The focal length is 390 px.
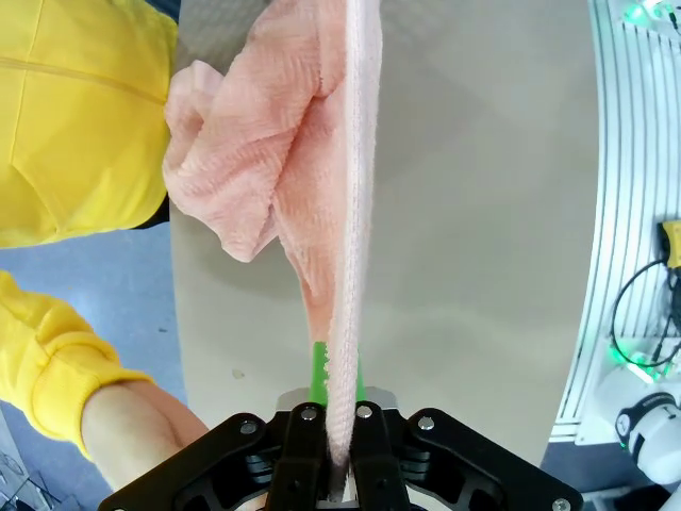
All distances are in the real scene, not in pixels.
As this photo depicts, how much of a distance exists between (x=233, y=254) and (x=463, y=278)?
29.8cm

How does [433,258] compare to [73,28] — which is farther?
[433,258]

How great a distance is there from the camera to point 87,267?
164.5 cm

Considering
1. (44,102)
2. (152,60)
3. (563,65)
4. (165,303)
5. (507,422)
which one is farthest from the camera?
(165,303)

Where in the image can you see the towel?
(341, 212)

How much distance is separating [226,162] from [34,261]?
6.829ft

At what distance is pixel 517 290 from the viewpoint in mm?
471

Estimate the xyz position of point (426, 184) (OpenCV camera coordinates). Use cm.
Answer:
(10.7, -9.5, 46.7)

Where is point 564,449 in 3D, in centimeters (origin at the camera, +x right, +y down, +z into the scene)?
(110.1, 92.4, 151.6)

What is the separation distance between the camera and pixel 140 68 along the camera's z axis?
0.42 meters

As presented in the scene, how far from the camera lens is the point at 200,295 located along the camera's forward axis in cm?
55.2

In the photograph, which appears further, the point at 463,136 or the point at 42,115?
the point at 463,136

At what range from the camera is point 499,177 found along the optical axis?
1.471 feet

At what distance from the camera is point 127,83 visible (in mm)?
402

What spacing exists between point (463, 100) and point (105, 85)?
438 millimetres

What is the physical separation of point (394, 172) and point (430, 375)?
10.97 inches

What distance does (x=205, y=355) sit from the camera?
571 millimetres

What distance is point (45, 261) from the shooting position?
1.71 meters
